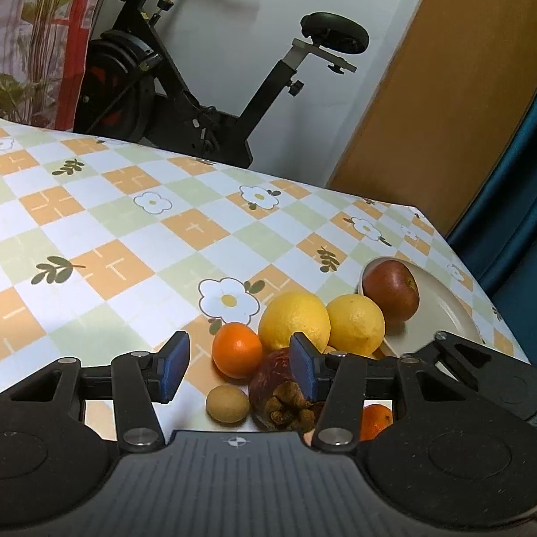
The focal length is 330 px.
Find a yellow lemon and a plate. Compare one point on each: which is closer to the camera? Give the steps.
Yellow lemon: at (292, 312), depth ≈ 23.5 cm
Plate: at (439, 312), depth ≈ 38.2 cm
Comparison: 23.5 < 38.2
Closer to the camera: yellow lemon
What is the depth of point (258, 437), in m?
0.061
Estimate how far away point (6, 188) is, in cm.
29.6
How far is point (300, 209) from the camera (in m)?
0.469
